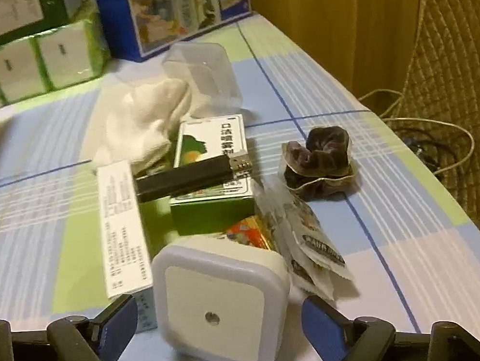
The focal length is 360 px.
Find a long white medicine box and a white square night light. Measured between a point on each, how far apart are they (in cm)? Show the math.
Long white medicine box: at (122, 229), depth ≈ 21.6 cm
White square night light: at (219, 306), depth ≈ 16.5 cm
Gap in the image plane ≈ 6.8 cm
Depth gap = 21.6 - 16.5 = 5.1 cm
Distance = sqrt(gap in the image plane^2 + depth gap^2) = sqrt(6.8^2 + 5.1^2) = 8.5 cm
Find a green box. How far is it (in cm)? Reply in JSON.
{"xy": [213, 213], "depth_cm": 24.9}
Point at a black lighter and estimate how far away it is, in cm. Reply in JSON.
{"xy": [190, 175], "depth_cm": 24.8}
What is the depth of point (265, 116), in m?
0.367
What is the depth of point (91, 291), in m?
0.235
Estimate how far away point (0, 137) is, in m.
0.423
